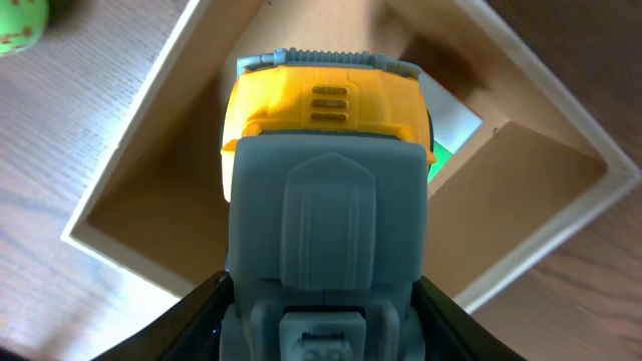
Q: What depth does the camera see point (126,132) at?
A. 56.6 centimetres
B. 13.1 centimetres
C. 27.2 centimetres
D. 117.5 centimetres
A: B
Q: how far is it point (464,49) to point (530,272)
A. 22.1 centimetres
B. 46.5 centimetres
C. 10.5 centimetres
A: A
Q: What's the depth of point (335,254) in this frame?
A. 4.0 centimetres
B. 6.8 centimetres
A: B
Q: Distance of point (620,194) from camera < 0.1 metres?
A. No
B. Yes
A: A
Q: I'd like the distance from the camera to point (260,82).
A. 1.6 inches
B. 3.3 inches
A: B
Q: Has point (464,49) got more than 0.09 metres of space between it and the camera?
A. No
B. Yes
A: B
